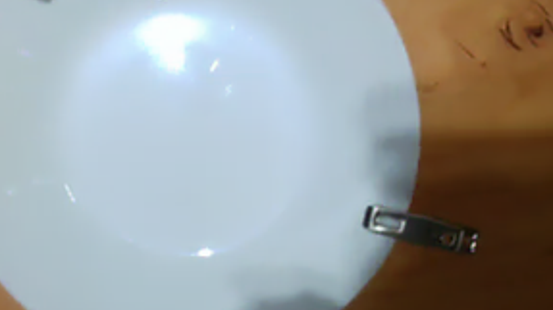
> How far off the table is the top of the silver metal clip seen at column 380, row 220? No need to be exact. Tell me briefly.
It reaches 53 mm.
